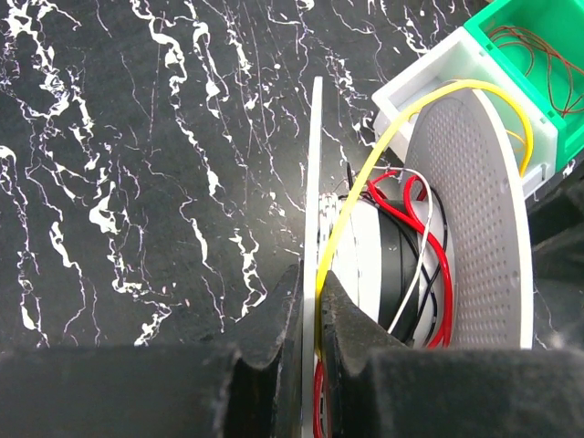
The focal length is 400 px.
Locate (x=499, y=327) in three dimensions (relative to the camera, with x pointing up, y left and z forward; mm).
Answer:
(-35, -67, 122)

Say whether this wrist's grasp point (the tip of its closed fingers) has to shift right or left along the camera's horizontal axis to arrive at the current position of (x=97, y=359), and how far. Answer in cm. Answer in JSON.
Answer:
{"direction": "left", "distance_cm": 2.4}

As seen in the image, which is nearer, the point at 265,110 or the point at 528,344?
the point at 528,344

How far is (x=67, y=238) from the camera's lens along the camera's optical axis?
442 mm

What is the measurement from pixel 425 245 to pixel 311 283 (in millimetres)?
77

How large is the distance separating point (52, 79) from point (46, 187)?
126 millimetres

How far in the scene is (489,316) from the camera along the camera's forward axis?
0.424 ft

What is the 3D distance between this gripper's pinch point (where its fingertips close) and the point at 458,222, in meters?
0.063

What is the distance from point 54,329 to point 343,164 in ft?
1.172

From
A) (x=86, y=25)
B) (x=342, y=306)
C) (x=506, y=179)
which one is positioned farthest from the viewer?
(x=86, y=25)

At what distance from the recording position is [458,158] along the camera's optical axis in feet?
0.514

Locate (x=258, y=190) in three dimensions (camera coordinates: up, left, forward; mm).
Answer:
(32, 36, 444)

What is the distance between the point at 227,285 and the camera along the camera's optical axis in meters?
0.430

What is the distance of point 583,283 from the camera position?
0.227 metres

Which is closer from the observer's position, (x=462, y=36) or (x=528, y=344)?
(x=528, y=344)

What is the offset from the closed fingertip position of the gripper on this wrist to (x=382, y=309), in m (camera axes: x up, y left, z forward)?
(-0.019, -0.030, 0.012)

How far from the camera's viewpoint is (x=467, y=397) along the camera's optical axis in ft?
0.097

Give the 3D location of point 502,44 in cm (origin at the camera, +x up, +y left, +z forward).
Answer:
(20.9, -25.2, 45.4)

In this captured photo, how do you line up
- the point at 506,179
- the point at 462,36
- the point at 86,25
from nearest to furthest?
1. the point at 506,179
2. the point at 462,36
3. the point at 86,25

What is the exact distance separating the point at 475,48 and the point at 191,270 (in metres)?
0.371

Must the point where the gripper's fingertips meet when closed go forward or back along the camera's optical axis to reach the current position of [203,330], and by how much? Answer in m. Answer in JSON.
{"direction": "forward", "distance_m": 0.275}

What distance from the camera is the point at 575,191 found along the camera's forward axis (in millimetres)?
250

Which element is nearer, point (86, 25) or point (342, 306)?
point (342, 306)

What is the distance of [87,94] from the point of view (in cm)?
46.6

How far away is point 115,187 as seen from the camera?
0.449 m

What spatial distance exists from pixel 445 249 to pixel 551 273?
4.71 inches

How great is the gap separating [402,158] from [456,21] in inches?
7.61
